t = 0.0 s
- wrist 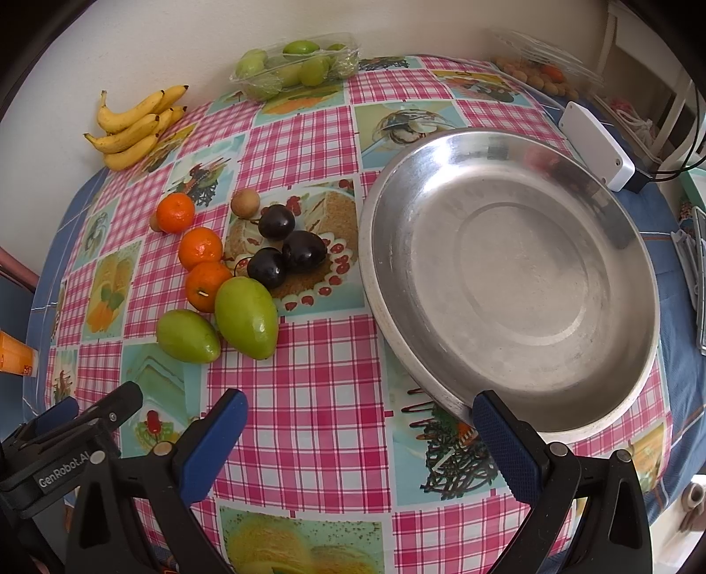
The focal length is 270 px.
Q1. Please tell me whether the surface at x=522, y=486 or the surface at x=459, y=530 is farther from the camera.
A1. surface at x=459, y=530

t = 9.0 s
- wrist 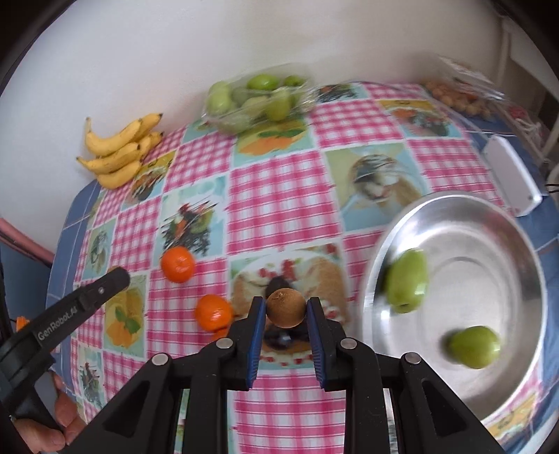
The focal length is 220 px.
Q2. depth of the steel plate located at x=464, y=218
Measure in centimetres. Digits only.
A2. 16.9

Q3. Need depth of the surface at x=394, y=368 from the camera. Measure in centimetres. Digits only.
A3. 6.7

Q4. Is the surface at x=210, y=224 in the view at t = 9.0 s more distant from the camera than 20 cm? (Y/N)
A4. Y

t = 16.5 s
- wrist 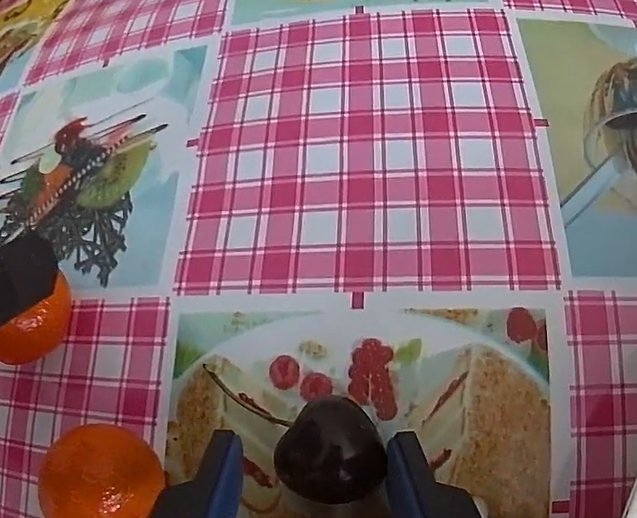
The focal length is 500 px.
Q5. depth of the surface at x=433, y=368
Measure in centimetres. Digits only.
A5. 13.6

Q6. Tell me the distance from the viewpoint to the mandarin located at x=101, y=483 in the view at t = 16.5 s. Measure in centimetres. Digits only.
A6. 11.1

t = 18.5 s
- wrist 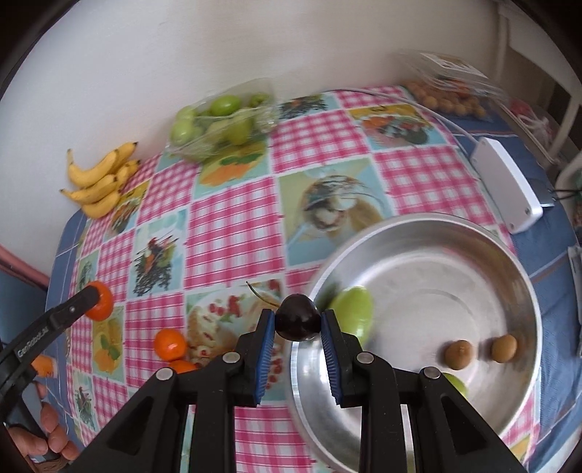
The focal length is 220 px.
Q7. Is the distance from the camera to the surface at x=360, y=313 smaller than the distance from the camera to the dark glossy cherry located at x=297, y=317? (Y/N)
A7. N

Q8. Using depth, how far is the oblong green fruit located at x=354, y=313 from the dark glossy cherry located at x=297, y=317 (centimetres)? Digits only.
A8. 5.7

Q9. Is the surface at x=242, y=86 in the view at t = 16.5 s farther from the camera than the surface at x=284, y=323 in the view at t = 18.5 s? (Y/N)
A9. Y

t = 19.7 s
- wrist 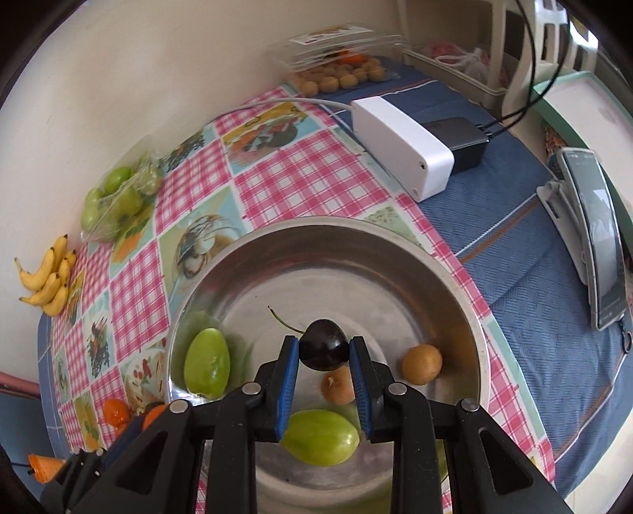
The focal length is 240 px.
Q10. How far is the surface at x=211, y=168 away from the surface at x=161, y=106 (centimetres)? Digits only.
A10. 19.3

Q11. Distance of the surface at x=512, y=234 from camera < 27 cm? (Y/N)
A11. Y

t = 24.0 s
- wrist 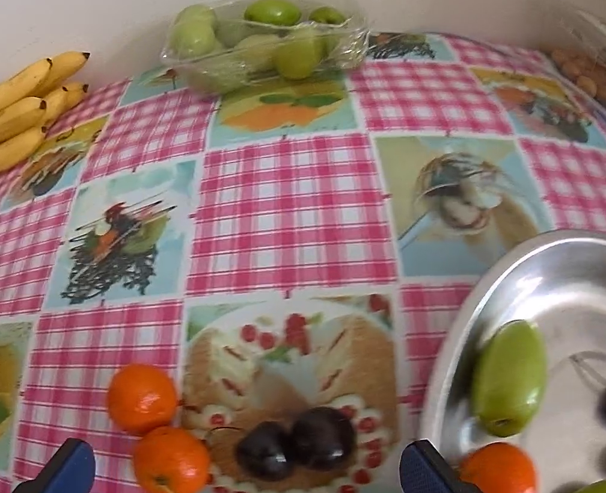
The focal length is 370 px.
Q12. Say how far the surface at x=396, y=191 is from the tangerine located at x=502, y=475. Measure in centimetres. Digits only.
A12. 17.6

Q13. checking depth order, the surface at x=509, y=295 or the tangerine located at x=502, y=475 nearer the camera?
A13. tangerine located at x=502, y=475

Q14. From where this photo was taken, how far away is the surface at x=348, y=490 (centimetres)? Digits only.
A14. 14.4

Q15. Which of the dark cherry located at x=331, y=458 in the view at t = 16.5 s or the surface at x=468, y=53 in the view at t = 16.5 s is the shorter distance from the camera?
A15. dark cherry located at x=331, y=458 in the view at t = 16.5 s

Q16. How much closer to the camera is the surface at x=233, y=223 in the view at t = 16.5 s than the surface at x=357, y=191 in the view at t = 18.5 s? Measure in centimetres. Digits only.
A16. 6.1

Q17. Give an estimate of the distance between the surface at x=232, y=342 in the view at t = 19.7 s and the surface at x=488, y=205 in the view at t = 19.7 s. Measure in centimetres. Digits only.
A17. 25.6

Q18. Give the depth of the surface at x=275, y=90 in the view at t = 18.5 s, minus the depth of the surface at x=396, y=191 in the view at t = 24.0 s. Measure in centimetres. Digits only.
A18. 9.0

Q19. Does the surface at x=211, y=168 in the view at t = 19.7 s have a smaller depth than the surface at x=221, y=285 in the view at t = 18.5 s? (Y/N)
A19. N

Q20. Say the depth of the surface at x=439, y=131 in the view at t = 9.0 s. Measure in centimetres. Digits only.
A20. 22.9

